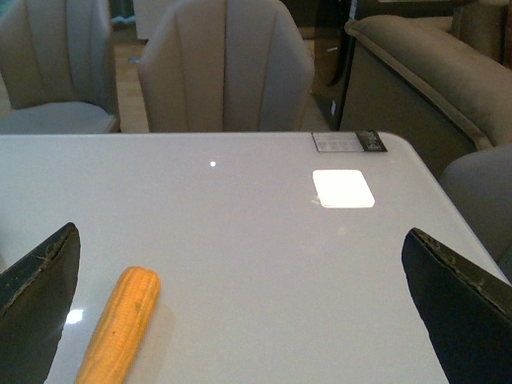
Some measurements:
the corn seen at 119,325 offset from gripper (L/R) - 4 inches to the left
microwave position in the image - not in frame
